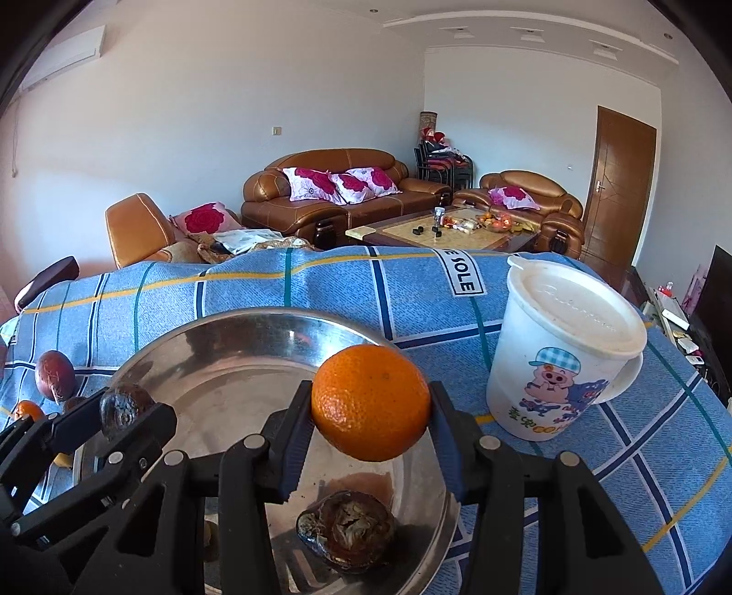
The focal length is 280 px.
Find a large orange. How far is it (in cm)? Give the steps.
Location: (369, 395)
Opposite edges: (311, 402), (430, 402)
Size in pixels = 430 - 311 = 119 px
Physical size ~ 4.3 cm
Distance from the camera = focal length * physical size / size in pixels = 280 * 4.3 / 119 = 10.1 cm
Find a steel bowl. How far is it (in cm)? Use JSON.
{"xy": [224, 370], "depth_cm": 19.8}
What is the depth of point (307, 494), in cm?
13.2
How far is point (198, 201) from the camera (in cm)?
195.3
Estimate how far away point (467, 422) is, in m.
0.08
